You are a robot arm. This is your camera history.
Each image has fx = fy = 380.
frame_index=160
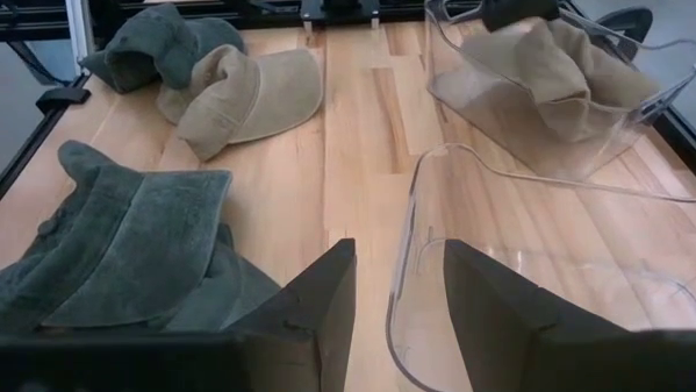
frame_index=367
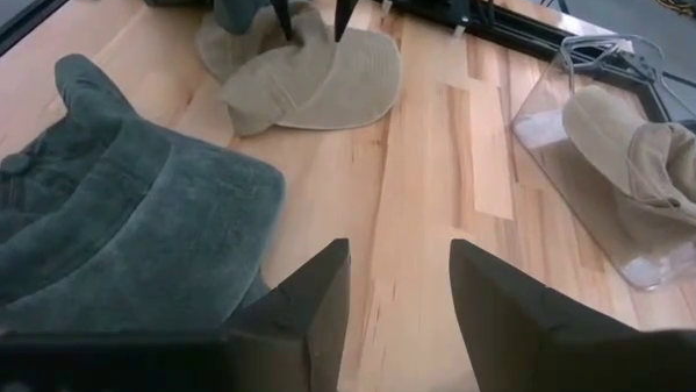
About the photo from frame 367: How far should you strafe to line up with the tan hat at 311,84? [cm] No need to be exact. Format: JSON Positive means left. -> {"left_cm": 6}
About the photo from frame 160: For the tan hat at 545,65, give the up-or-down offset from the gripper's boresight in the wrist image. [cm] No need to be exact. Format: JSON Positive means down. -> {"down_cm": -4}
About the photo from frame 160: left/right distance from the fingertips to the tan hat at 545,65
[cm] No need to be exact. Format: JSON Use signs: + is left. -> {"left_cm": -16}
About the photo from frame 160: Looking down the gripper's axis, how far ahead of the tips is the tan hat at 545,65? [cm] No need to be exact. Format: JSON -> {"value_cm": 29}
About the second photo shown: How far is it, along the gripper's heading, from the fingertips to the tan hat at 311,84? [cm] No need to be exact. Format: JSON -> {"value_cm": 25}
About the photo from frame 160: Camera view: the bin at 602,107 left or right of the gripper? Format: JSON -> {"value": "right"}
